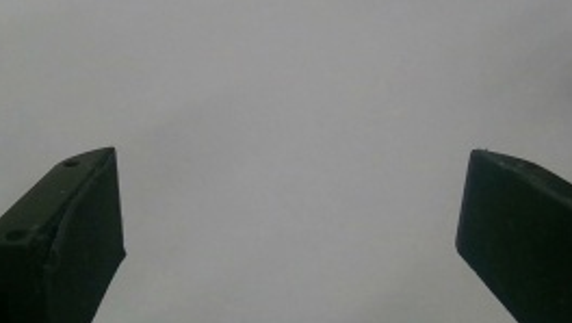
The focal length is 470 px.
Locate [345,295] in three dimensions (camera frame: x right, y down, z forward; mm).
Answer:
(28, 64, 224)

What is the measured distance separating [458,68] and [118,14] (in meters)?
0.22

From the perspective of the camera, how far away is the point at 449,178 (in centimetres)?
27.7

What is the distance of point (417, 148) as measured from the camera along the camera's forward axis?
0.28 meters

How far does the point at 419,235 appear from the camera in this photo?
0.831ft

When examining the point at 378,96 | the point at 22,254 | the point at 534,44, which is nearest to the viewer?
the point at 22,254

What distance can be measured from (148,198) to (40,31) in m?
0.10

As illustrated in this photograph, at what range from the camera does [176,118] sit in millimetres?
234

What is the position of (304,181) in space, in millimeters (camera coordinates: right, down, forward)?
(9, 10, 243)

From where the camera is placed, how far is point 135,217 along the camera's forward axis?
0.21 meters

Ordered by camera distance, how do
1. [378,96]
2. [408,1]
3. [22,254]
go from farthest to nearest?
[408,1], [378,96], [22,254]

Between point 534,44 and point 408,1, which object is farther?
point 534,44

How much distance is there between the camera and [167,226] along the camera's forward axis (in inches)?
8.22

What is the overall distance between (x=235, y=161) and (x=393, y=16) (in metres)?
0.16

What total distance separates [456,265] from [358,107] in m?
0.10

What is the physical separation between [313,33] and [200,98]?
0.09 metres

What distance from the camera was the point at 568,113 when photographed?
1.109 ft

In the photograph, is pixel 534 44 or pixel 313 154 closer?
pixel 313 154

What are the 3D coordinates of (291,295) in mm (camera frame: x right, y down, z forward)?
(2, 61, 215)

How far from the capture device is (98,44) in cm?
23.7

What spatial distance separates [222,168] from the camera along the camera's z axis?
23.1cm

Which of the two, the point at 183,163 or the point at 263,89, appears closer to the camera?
the point at 183,163

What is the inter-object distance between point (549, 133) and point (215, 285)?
0.805 ft
